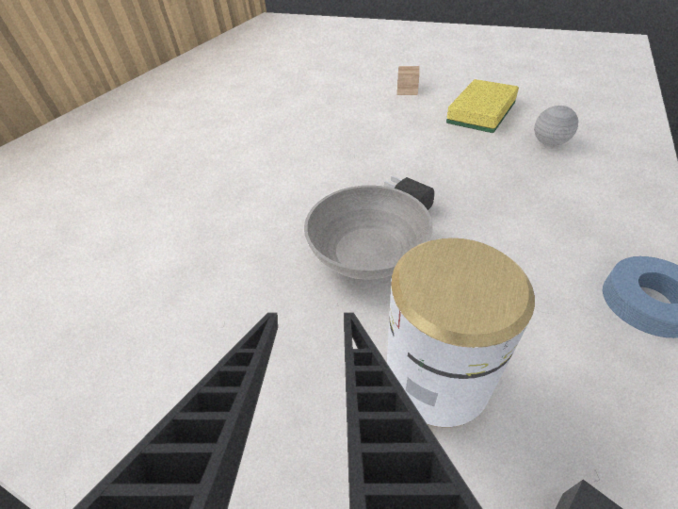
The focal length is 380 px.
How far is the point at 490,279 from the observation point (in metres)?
0.20

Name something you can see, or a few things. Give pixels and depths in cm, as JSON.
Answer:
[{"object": "charger", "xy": [413, 189], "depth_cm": 39.6}, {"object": "ball", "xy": [556, 125], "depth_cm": 45.3}, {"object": "can", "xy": [455, 325], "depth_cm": 18.3}, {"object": "sponge", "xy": [482, 106], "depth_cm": 52.1}, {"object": "block", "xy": [408, 80], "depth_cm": 60.1}, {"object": "bowl", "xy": [366, 230], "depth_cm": 39.1}]

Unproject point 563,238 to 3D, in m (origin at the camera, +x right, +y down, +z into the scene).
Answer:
(0.219, -0.015, 0.371)

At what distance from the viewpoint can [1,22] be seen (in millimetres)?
543

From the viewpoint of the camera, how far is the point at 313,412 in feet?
0.88

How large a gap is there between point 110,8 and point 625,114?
33.45 inches

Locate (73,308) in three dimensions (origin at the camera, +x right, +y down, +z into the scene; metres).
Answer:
(-0.242, 0.049, 0.348)

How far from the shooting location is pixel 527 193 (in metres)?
0.42

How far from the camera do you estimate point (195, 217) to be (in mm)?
430

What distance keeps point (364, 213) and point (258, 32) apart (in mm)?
742

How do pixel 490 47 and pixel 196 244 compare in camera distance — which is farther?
pixel 490 47

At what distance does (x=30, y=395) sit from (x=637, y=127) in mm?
720

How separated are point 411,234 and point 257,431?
0.22 meters

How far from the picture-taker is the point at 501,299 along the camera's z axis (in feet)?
0.63

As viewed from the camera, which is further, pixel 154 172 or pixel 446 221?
pixel 154 172

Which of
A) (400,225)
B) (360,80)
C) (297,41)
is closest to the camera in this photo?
(400,225)

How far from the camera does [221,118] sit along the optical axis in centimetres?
60.1

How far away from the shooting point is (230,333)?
31.9 centimetres
